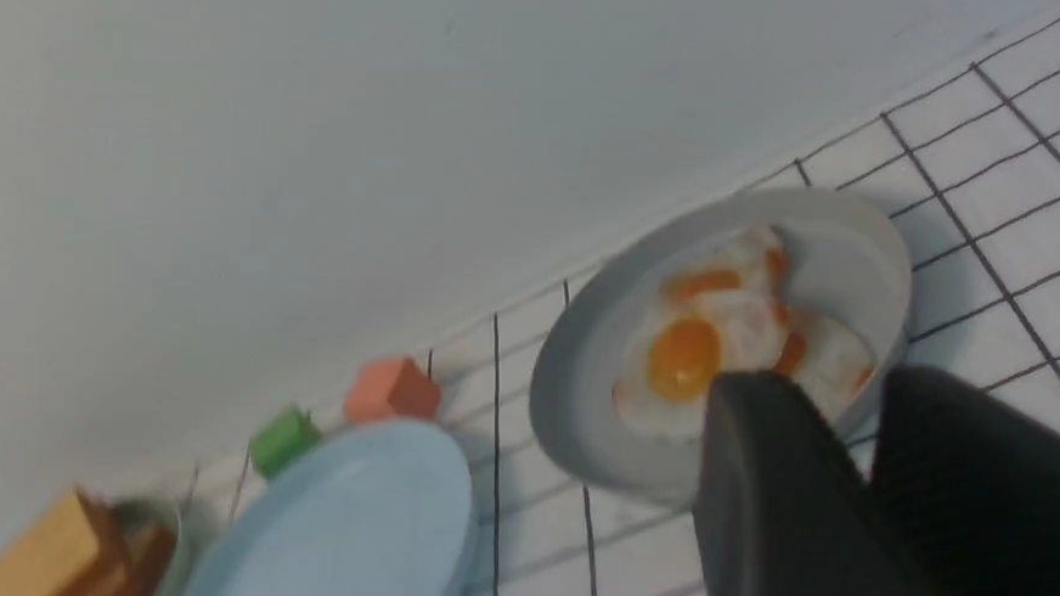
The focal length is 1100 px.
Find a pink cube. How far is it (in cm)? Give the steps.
Location: (395, 393)
Opposite edges: (349, 393), (439, 386)
Size in pixels = sqrt((439 - 349)**2 + (393 - 386)**2) = 90 px
True size ~ 5.1 cm
Distance = focal length * true size / size in pixels = 1100 * 5.1 / 90 = 62.3 cm
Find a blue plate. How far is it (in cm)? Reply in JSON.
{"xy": [351, 535], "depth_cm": 57.6}
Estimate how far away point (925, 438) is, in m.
0.10
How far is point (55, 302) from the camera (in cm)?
70.9
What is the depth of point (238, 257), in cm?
67.5
